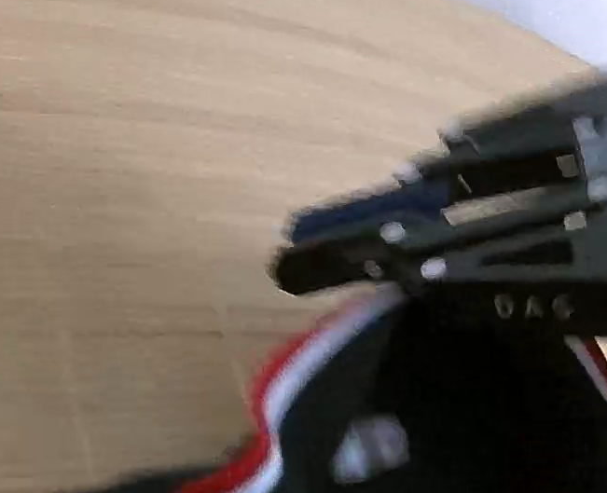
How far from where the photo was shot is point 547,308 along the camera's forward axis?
0.157 metres

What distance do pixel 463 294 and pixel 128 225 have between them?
144 mm

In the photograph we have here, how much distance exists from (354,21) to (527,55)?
25.0 cm

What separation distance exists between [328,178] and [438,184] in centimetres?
13.4

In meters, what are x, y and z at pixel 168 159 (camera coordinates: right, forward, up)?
(-0.057, 0.296, 0.038)

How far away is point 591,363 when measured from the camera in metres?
0.216

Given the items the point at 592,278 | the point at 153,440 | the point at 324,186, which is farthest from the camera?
the point at 324,186

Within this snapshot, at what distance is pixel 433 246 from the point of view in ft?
0.569

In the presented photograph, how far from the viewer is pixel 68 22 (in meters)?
0.336

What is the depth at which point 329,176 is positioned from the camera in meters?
0.341

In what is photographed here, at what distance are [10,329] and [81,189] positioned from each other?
7.4 cm

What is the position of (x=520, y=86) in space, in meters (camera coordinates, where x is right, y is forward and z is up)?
(0.191, 0.578, 0.144)

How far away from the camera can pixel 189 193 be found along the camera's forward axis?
28.8 centimetres

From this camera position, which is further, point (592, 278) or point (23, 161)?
point (23, 161)

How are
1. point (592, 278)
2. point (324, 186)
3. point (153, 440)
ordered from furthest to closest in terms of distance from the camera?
point (324, 186) → point (153, 440) → point (592, 278)

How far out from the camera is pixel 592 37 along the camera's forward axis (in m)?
0.966

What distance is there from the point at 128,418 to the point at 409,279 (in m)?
0.100

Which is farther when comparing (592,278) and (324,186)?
(324,186)

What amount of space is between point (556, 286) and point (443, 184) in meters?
0.064

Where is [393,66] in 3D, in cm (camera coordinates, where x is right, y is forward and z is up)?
(6.5, 46.8, 12.5)

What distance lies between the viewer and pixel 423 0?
614 millimetres

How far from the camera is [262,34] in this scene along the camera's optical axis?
41.4 centimetres

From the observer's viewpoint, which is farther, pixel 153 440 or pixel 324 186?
pixel 324 186
